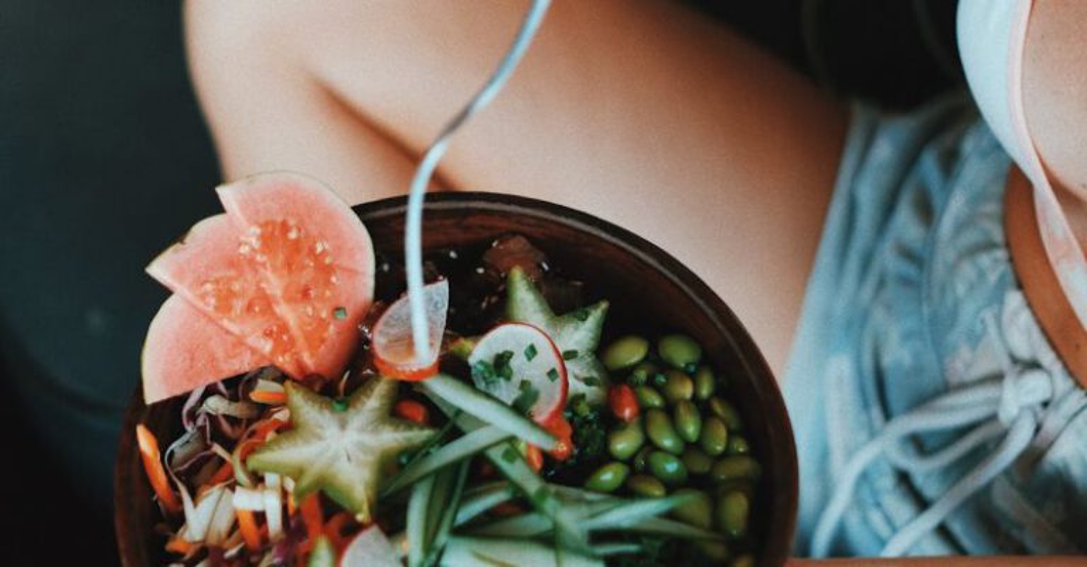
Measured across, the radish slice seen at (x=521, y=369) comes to 1.1 inches.
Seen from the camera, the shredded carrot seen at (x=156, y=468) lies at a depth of 15.1 inches.
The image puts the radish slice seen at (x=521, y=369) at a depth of 15.7 inches.
